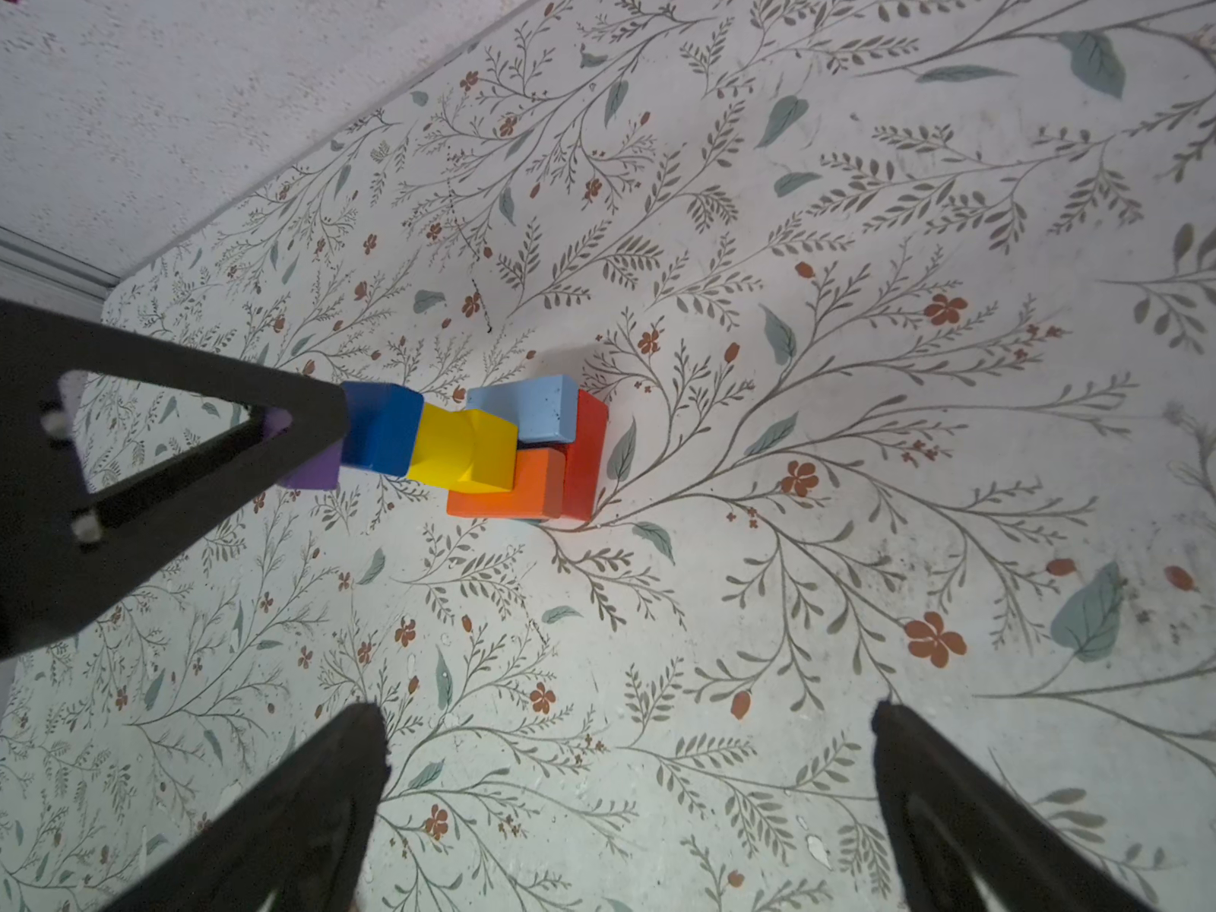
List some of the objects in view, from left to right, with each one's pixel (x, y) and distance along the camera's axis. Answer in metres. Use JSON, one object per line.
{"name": "yellow block", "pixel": [464, 451], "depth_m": 0.214}
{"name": "orange block", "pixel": [536, 491], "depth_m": 0.234}
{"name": "blue block", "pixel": [543, 410], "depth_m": 0.243}
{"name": "red block", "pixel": [583, 457], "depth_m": 0.262}

